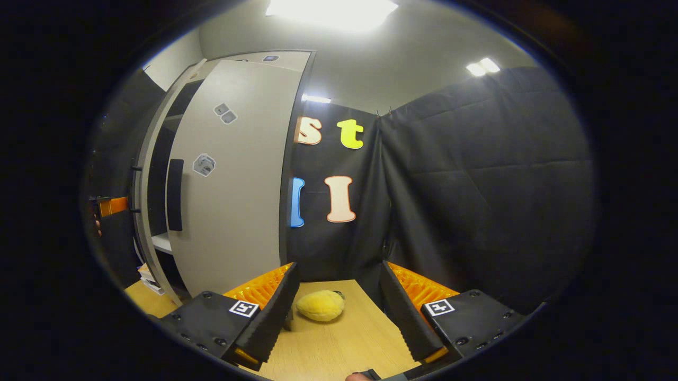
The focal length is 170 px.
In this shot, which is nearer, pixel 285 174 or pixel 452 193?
pixel 285 174

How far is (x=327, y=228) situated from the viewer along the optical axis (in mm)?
1057

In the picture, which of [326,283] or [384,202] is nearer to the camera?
[326,283]

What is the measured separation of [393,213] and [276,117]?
103.9 cm

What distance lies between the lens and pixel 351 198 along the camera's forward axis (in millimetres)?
1138

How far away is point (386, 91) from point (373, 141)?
1.701 ft

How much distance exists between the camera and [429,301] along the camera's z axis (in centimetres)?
7.5

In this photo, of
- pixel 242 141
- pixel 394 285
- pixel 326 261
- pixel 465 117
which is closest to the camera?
pixel 394 285

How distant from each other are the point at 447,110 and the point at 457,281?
1.064 m

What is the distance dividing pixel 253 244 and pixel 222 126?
27.2cm

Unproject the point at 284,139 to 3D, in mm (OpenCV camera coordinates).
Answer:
(-112, -128, 316)

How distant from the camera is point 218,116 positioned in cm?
23.8

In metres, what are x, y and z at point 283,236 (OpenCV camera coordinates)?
(-0.113, 0.094, 0.317)

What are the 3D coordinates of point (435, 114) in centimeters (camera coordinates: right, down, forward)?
(58.0, -55.6, 80.1)

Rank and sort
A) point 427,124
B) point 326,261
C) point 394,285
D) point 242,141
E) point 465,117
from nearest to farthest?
point 394,285 → point 242,141 → point 465,117 → point 427,124 → point 326,261

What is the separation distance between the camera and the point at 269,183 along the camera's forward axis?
304 mm

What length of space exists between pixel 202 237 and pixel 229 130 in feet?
0.790

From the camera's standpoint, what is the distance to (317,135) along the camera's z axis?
3.633 ft

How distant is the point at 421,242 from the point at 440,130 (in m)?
0.743

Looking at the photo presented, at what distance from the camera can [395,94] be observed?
113.5 centimetres

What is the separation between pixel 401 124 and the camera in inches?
42.79

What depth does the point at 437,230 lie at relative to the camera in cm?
78.8

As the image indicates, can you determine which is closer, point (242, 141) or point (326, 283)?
point (242, 141)
